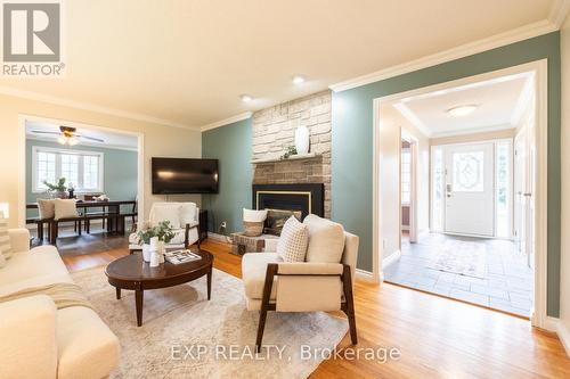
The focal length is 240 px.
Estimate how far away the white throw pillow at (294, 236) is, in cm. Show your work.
Opposite edges: (293, 215), (284, 261)
Actual span ≈ 37.9 cm
Apparent span = sqrt((293 - 284)^2 + (261 - 215)^2) = 47 px
Depth = focal length * actual span / apparent span = 240 * 37.9 / 47 = 193.5 cm
